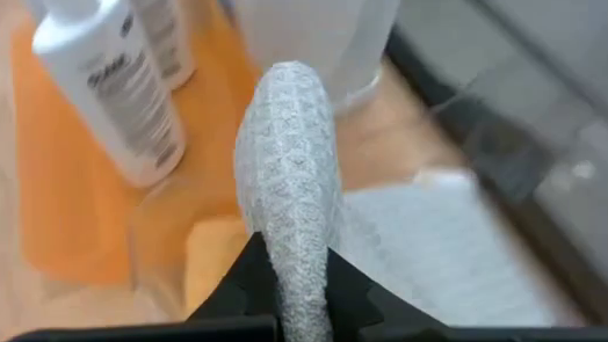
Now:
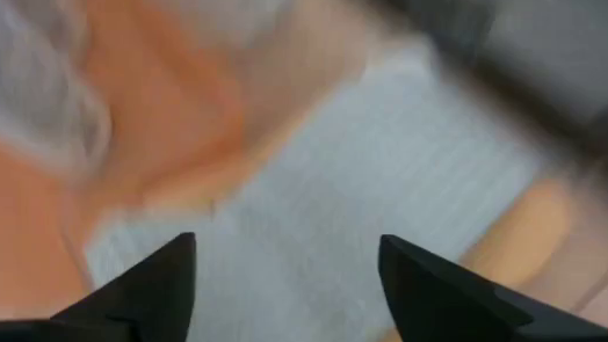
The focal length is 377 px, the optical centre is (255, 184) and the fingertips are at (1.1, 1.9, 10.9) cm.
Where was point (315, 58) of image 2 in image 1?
[371, 159]
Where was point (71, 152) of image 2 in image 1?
[145, 161]
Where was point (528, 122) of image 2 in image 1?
[548, 274]
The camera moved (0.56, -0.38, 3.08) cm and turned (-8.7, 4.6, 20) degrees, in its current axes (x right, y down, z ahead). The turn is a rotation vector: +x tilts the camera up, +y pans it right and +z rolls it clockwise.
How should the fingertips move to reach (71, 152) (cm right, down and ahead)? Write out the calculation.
In image 1: (145, 161)
Lens distortion: small
With the camera's turn undone = (145, 161) rotated by (8.7, -4.6, -20) degrees = (99, 149)
Parallax in x = 99 − 71 = 28 px
Pixels from centre = 99 − 255 = -156 px
Depth = (focal length × move right − pixels from centre × move ahead) / parallax = (377 × 0.56 − (-156) × 3.08) / 28 = (211.12 − (-480.48)) / 28 = 691.6 / 28 = 24.7 cm
Right of the camera = (x − centre x) × depth / focal length = (71 − 255) × 24.7 / 377 = -12.1 cm
Down from the camera = (y − centre y) × depth / focal length = (152 − 184) × 24.7 / 377 = -2.1 cm
Offset = (right, down, depth) − fingertips = (-12.1, -2.1, 24.7) − (1.1, 1.9, 10.9) = (-13.2, -4.0, 13.8) cm
Would the fingertips close on that exact spot? no
